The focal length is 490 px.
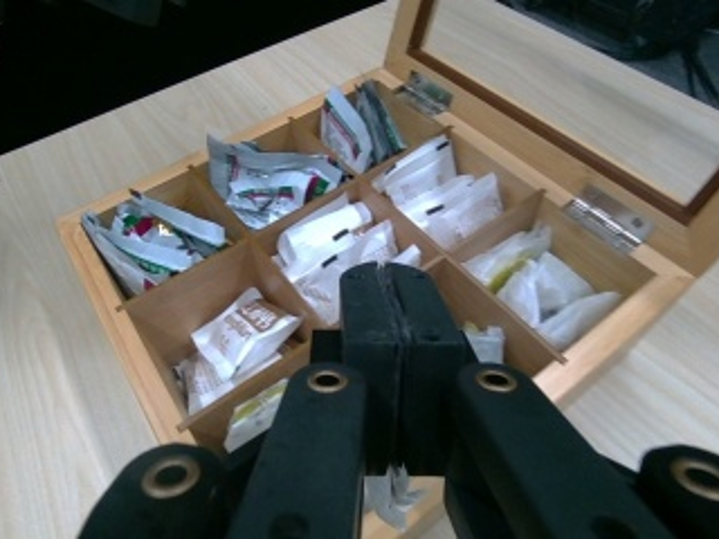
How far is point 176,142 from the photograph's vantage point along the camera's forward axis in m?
0.410

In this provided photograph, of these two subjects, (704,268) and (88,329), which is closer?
(704,268)

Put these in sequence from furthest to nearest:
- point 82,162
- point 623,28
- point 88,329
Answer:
point 623,28 > point 82,162 > point 88,329

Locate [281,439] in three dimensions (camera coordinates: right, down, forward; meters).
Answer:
(-0.009, 0.020, 0.057)

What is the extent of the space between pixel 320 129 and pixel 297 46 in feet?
0.743

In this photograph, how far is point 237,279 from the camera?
25.8 cm

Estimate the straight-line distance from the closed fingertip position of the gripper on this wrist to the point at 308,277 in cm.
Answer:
13.7

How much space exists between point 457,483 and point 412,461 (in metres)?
0.010

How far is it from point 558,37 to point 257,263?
41.3 cm

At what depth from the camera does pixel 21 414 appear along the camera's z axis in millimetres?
271

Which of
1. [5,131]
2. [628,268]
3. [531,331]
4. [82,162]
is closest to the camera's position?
[531,331]

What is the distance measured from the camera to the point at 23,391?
0.279 meters

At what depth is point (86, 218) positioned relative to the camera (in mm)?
251

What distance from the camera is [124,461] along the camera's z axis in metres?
0.254

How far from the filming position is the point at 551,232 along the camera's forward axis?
0.868ft

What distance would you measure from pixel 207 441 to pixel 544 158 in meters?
0.220

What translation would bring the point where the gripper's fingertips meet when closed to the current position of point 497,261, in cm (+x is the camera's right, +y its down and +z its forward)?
(6.5, -1.0, 13.4)

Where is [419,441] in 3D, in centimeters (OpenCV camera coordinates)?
(1.0, 2.8, 8.0)

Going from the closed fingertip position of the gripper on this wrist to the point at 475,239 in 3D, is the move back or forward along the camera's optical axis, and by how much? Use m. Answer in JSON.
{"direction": "forward", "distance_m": 0.132}

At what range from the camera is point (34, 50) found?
72.4 centimetres

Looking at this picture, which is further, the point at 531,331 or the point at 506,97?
the point at 506,97

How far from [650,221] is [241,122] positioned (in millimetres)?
323

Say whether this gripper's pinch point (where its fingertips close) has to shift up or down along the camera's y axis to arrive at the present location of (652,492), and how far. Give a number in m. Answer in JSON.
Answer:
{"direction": "down", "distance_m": 0.018}

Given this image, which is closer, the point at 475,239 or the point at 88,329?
the point at 475,239

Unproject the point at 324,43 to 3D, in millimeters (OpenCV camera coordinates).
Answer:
(-36, -231, 497)

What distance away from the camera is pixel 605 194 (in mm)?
248

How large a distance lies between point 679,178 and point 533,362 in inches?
9.75
